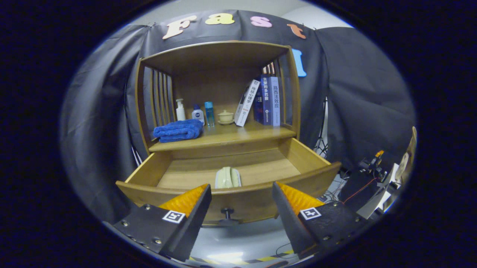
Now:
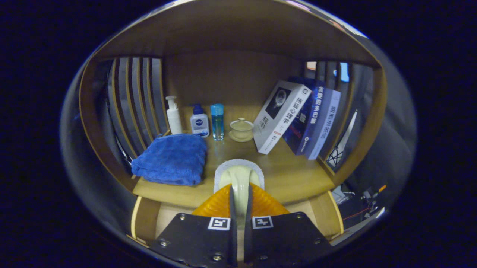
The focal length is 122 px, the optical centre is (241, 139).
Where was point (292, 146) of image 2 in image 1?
[261, 121]
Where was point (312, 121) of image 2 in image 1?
[266, 98]
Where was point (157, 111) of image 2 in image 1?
[169, 110]
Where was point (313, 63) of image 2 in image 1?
[265, 67]
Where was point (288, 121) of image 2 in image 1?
[250, 101]
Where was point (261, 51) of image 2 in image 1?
[232, 68]
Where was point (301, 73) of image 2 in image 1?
[259, 75]
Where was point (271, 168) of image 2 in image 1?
[244, 130]
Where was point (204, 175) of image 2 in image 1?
[201, 136]
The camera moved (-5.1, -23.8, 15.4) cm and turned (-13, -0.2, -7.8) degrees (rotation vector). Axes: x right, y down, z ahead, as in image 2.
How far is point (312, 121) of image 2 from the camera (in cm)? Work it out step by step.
In image 1: (266, 98)
Lens distortion: too large to triangulate
Depth by eye ≈ 29.3 cm
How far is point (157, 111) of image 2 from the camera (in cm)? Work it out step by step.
In image 1: (169, 110)
Lens distortion: too large to triangulate
Depth by eye ≈ 33.7 cm
